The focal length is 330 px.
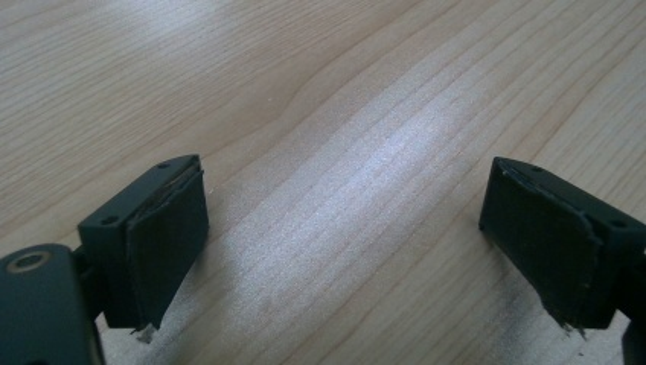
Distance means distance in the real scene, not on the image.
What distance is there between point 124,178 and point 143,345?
5.2 cm

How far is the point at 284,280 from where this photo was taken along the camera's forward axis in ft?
0.313

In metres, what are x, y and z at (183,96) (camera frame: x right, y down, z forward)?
(-0.051, -0.031, 0.120)

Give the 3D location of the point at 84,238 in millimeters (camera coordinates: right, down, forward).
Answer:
(-43, 10, 60)

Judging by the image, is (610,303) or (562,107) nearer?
(610,303)

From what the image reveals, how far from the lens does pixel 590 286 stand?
6.5 cm

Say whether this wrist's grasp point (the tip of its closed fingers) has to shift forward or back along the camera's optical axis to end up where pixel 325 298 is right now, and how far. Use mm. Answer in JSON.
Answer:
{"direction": "back", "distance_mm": 18}

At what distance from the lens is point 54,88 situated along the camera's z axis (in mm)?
120

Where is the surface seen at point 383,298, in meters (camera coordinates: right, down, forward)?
(0.017, 0.033, 0.094)

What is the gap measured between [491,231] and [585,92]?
0.077 metres

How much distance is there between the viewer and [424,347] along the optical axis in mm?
89

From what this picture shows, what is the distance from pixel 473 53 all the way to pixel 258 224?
0.107 metres

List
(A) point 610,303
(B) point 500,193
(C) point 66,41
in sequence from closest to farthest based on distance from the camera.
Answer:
(A) point 610,303 < (B) point 500,193 < (C) point 66,41

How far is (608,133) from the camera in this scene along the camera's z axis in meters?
0.119

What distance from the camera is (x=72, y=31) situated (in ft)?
0.432

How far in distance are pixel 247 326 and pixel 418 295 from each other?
4.9 centimetres

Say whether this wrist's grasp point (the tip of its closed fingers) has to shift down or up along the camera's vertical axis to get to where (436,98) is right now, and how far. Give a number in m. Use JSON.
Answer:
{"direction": "up", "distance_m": 0.034}

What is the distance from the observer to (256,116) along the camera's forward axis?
11.8cm

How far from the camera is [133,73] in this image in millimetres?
124

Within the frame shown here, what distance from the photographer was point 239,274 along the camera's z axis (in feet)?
0.314

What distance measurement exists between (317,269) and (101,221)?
2.23 inches

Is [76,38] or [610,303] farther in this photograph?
[76,38]

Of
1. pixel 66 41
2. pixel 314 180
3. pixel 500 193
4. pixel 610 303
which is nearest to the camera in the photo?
pixel 610 303

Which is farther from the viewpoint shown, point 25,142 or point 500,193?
point 25,142

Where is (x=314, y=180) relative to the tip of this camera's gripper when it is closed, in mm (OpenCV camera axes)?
(-13, -3, -3)

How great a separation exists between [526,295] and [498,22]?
112mm

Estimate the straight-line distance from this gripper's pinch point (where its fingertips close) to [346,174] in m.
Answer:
0.006
